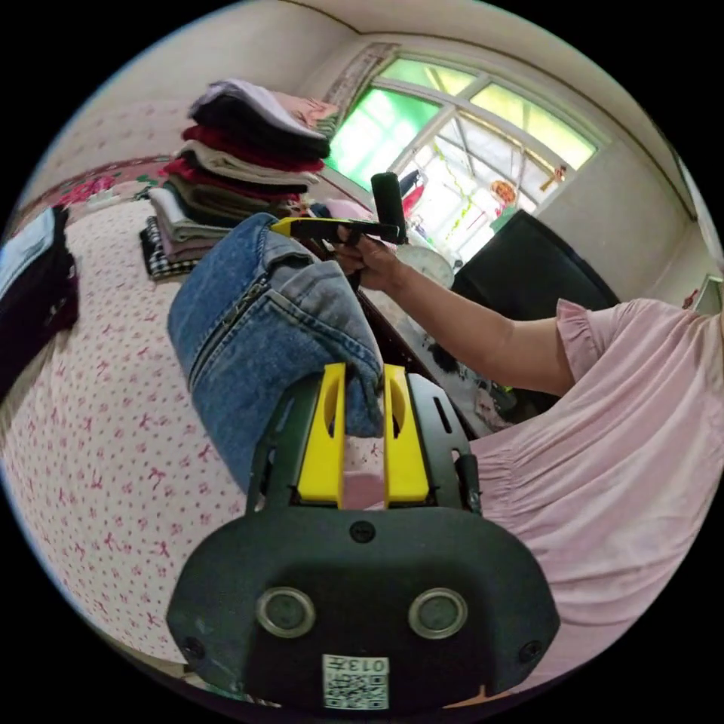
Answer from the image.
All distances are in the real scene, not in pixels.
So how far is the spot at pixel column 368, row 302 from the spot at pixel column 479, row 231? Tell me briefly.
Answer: Looks like 3504 mm.
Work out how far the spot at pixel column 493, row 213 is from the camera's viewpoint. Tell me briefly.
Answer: 2532 mm.
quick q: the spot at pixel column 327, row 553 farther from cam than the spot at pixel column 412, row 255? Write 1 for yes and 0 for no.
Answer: 0
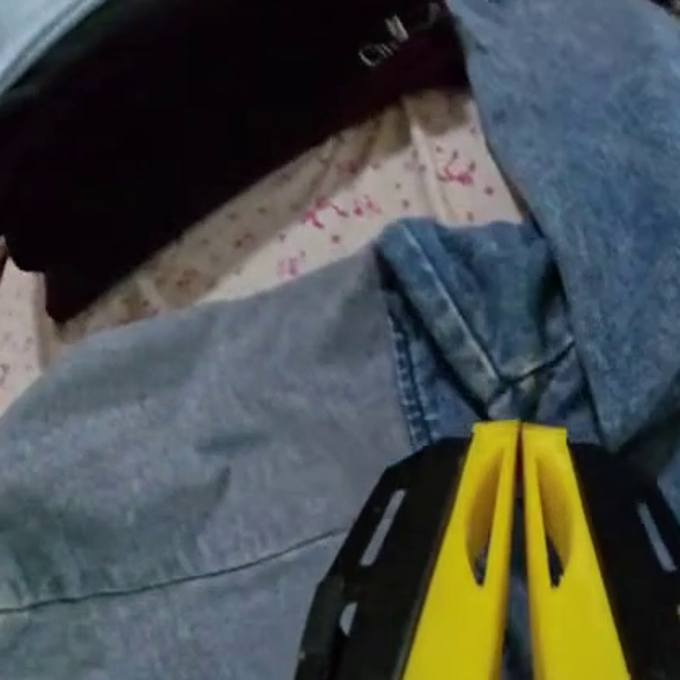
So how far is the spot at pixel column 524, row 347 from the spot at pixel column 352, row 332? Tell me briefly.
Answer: Looks like 96 mm.
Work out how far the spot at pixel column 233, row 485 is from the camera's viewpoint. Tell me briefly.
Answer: 257 mm.
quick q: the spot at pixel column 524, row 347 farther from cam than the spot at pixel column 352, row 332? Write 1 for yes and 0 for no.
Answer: 0
